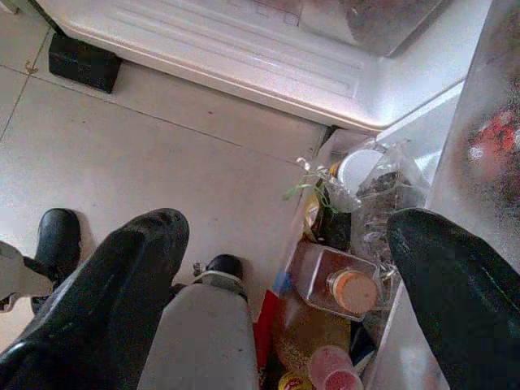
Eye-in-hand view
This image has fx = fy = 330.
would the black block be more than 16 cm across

No

